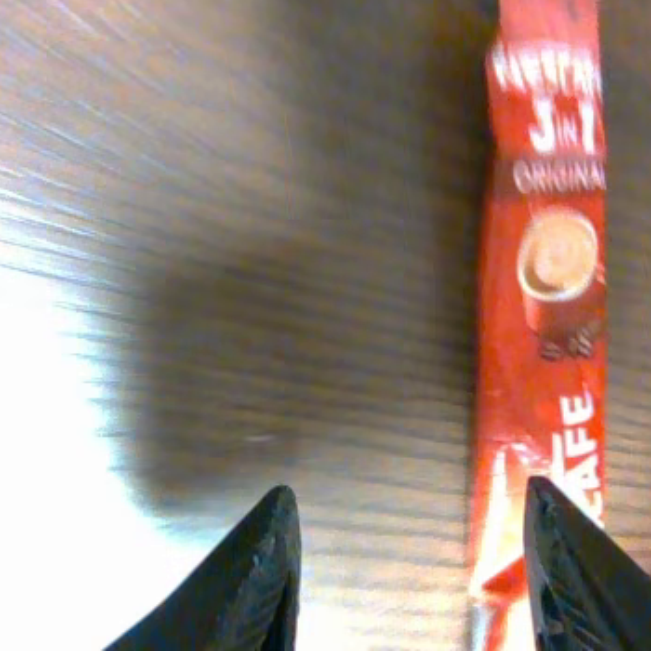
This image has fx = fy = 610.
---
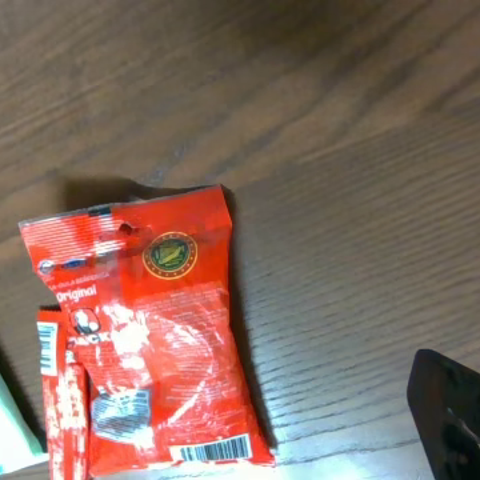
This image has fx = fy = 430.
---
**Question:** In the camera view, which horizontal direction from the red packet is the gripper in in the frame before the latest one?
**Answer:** left

